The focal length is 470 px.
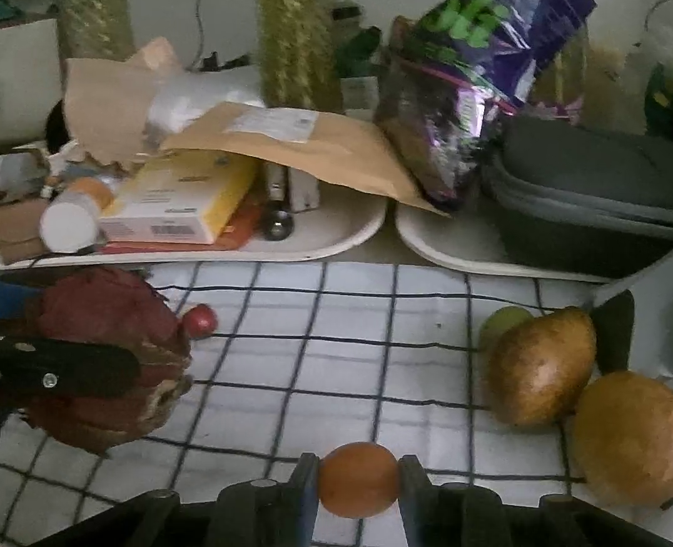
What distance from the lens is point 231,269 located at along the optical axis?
0.326 meters

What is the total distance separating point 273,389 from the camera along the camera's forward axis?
241 millimetres

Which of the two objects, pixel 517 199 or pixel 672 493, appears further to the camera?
pixel 517 199

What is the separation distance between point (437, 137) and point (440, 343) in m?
0.150

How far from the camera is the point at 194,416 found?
0.232 metres

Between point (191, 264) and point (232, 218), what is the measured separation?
0.057 m

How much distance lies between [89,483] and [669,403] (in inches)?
10.88

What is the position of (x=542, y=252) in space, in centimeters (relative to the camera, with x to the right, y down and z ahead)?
(12.4, -1.6, 26.5)

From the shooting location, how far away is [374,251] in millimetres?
325

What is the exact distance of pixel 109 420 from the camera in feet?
0.503

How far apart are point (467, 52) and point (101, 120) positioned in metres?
0.311

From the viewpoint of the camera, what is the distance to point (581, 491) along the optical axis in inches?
6.86

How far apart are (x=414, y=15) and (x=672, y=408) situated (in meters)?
0.826

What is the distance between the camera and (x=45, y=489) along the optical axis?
0.198 meters

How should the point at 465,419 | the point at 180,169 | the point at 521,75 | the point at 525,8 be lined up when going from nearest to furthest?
1. the point at 465,419
2. the point at 525,8
3. the point at 521,75
4. the point at 180,169

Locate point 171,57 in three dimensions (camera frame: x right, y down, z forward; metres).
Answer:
(-0.195, -0.262, 0.491)

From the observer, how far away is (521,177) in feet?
0.852

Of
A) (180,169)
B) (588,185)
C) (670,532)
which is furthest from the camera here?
(180,169)

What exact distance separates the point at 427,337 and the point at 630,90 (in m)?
0.341

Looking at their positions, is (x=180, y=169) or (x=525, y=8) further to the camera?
(x=180, y=169)

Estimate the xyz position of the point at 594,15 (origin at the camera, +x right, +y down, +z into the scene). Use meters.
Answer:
(0.465, -0.512, 0.689)

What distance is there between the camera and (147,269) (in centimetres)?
34.2

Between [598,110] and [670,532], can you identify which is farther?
[598,110]
